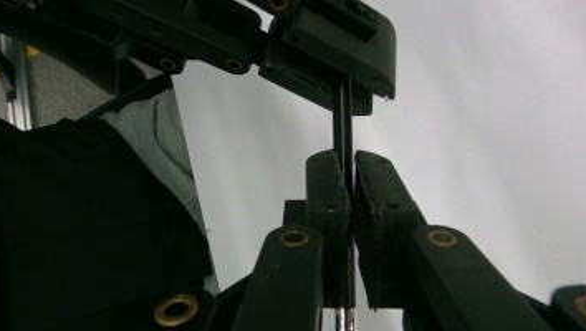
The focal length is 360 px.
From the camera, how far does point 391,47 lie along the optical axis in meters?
0.109

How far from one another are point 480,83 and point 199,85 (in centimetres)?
16.3

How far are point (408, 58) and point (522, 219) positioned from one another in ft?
0.330

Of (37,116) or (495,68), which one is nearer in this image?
(495,68)

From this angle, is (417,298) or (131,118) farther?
(131,118)

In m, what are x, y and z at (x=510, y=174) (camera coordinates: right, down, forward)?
(0.107, 0.005, 0.170)

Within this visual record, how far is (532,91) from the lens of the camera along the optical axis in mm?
173

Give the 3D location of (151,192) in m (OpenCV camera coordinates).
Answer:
(-0.120, 0.023, 0.314)

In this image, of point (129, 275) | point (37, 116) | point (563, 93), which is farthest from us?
point (37, 116)

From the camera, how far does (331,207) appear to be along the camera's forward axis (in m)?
0.078

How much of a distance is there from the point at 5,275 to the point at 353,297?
0.803ft

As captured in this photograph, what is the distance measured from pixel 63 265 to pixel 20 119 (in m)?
1.000

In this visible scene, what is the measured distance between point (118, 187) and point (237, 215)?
0.147m

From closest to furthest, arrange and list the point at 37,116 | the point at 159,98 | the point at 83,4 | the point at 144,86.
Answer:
the point at 83,4 < the point at 159,98 < the point at 144,86 < the point at 37,116

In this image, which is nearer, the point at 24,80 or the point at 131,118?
the point at 131,118

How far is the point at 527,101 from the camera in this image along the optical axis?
17.3cm

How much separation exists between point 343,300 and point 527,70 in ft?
0.531

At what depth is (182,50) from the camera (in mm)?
108

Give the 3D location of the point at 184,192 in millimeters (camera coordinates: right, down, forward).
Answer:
(-94, 24, 321)

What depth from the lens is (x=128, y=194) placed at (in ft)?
0.991

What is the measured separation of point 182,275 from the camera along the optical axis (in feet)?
0.936

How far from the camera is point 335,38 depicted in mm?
100

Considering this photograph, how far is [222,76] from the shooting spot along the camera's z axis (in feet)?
0.737
